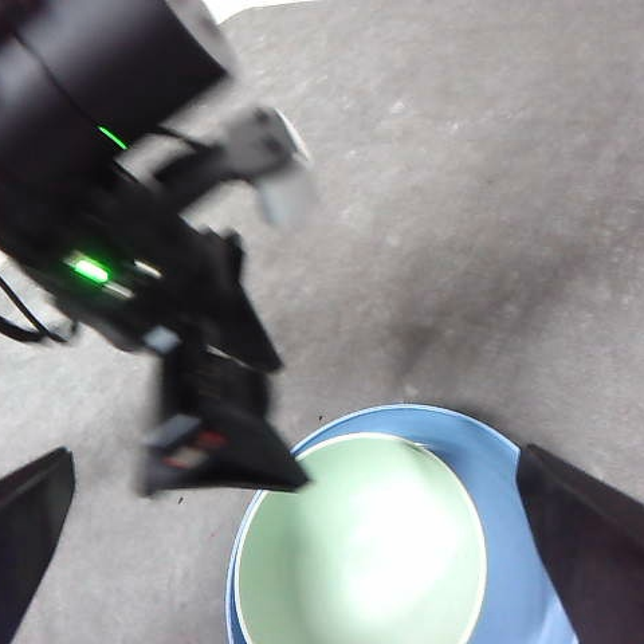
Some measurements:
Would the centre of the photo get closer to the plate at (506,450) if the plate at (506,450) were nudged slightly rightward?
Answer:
No
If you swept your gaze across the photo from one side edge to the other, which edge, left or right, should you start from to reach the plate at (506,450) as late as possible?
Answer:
Left
